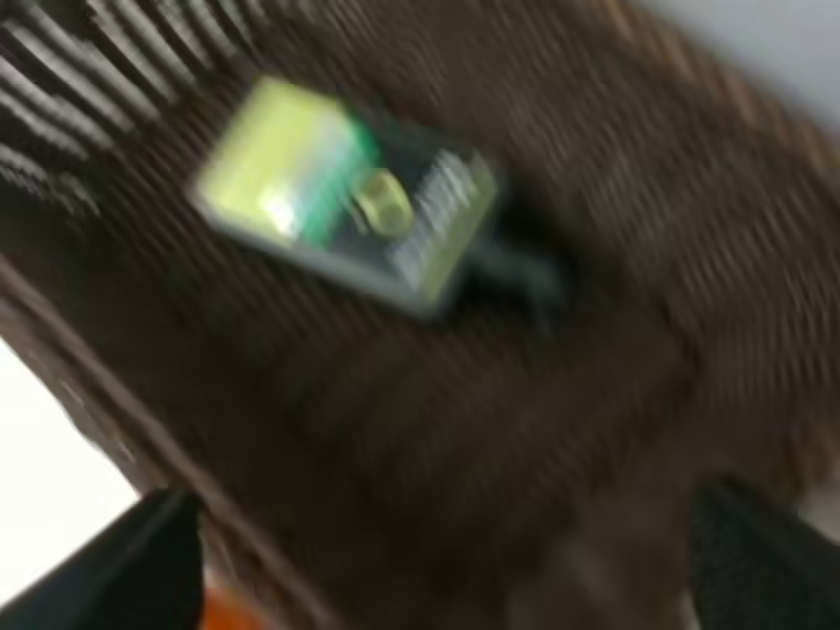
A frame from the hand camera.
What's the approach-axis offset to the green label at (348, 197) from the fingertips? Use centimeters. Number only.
19.6
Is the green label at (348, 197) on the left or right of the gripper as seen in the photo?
left
